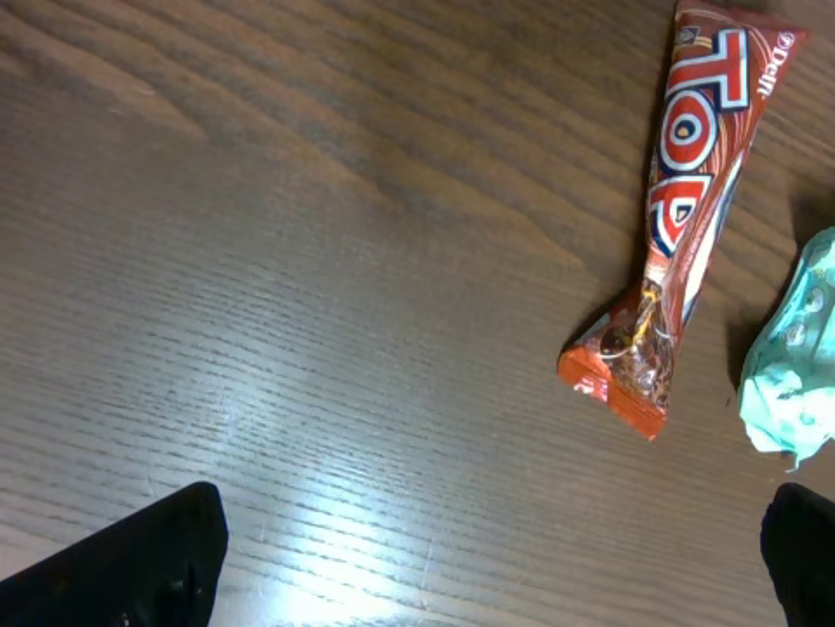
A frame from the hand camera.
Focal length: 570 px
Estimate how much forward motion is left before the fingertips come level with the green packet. 13.8 cm
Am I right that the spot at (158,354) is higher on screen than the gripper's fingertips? yes
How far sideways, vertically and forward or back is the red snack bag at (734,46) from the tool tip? right: 9.0 cm, up: 7.0 cm, forward: 16.1 cm
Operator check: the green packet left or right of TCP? right
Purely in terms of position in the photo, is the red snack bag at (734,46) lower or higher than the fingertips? higher
